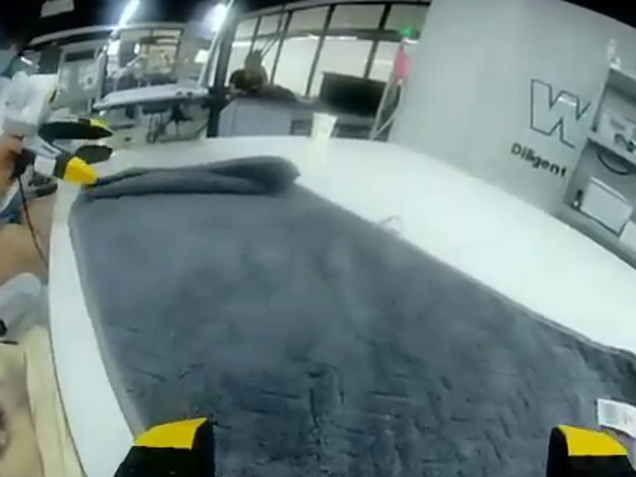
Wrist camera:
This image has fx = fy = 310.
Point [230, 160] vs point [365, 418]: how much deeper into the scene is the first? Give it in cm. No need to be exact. 30 centimetres
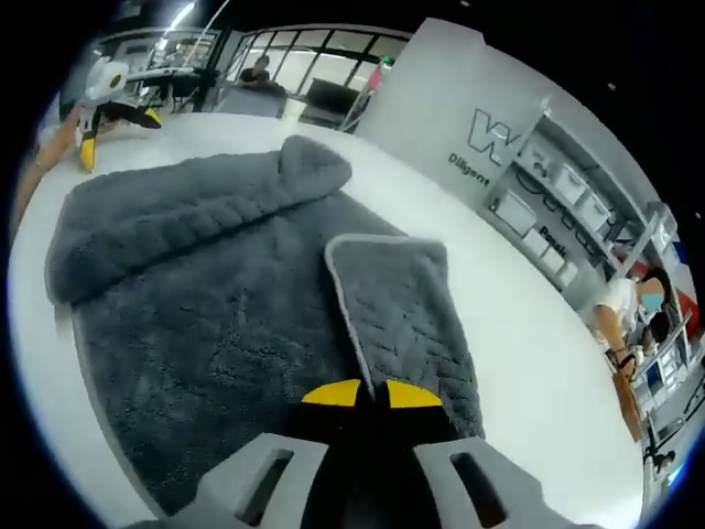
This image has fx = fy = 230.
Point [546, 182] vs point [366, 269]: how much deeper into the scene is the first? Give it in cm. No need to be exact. 114 centimetres
